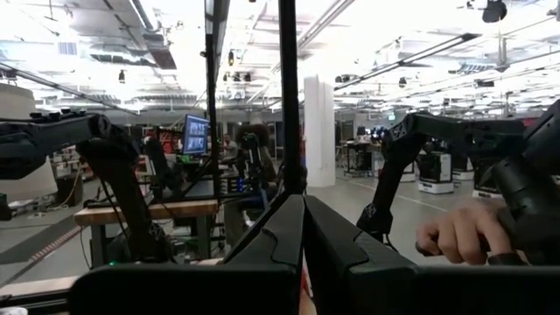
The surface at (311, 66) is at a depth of 5.19 m.
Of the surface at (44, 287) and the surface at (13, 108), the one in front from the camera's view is the surface at (13, 108).
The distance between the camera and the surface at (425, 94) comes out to 5.71 m.
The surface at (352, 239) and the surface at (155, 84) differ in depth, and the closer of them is the surface at (352, 239).
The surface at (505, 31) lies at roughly 4.37 m from the camera.
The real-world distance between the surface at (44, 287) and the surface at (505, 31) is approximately 5.97 m.
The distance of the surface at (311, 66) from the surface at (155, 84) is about 2.87 m.
